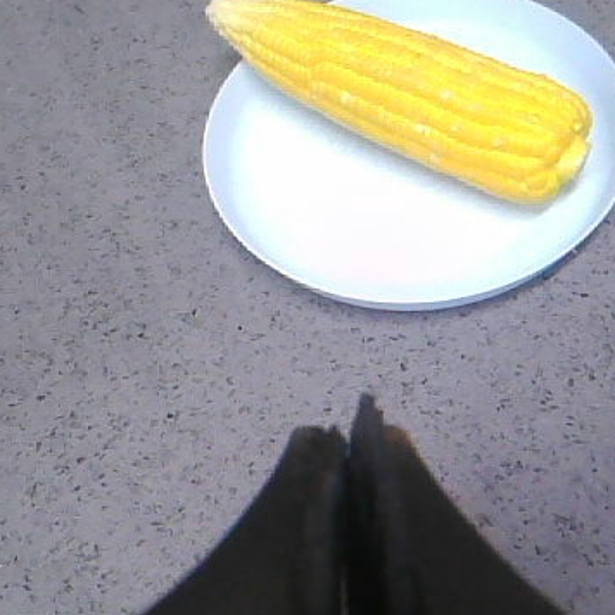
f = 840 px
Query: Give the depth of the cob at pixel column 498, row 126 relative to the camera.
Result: 32.7 centimeters
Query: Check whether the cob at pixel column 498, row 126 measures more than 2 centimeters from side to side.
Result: yes
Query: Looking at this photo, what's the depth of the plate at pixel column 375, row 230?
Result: 35.4 centimeters
